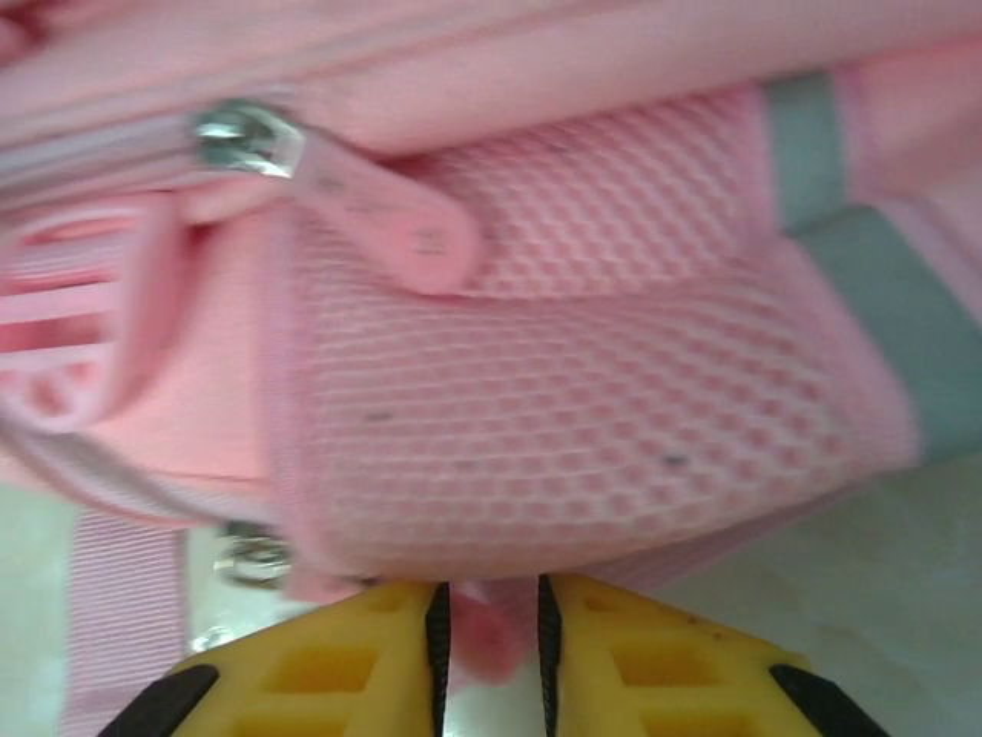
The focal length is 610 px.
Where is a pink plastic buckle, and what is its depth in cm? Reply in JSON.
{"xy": [94, 269], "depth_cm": 8.8}
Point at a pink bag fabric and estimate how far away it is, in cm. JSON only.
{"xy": [646, 292], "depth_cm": 7.8}
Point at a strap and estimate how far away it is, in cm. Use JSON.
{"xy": [128, 637], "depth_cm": 12.9}
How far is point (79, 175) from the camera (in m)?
0.088
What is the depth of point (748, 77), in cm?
7.6
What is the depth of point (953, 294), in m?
0.060
